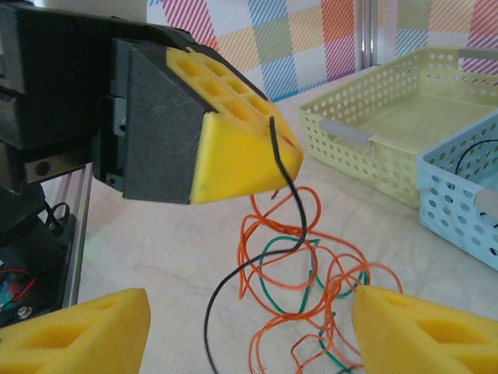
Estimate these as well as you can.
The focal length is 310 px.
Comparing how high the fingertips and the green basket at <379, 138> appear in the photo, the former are lower.
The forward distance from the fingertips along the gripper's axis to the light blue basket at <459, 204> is 161 millimetres.
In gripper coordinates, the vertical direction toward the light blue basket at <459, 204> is down.
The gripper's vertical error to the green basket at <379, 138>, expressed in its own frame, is 24 millimetres down.
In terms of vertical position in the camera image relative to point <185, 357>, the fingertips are further up.
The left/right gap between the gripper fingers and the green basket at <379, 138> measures 141 millimetres right.
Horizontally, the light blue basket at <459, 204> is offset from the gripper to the right.
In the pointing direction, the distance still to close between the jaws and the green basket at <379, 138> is 249 millimetres.
